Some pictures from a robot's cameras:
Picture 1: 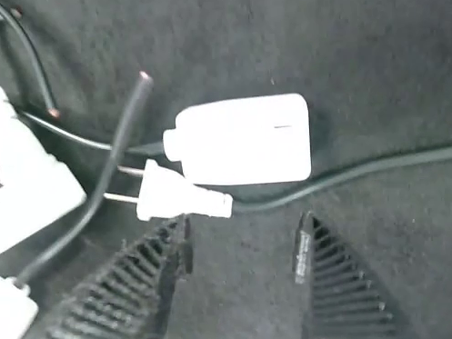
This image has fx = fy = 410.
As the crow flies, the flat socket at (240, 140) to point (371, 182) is 5.8 centimetres.
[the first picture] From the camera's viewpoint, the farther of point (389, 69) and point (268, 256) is point (268, 256).
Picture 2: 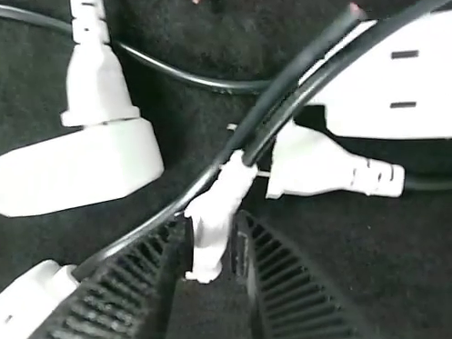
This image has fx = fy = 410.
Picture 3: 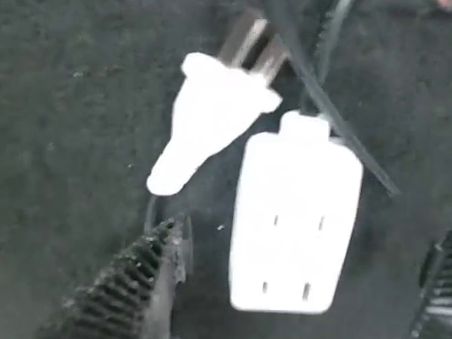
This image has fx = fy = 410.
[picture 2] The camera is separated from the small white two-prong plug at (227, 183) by 12.2 centimetres.
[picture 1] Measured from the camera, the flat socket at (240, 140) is 15.1 centimetres away.
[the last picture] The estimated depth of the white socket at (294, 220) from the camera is 11.0 centimetres.
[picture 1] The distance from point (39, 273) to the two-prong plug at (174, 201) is 8.8 centimetres.
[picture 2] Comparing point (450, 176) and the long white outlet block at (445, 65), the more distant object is point (450, 176).
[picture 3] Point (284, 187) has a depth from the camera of 10.8 centimetres.
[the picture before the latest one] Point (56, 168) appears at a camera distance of 12.5 centimetres.
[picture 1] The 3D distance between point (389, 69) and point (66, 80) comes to 13.0 centimetres.
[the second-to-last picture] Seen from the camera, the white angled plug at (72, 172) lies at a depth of 12.4 centimetres.
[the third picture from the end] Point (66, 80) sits 17.5 centimetres from the camera.
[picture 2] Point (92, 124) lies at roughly 12.1 centimetres from the camera.
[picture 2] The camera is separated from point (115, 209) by 15.2 centimetres.
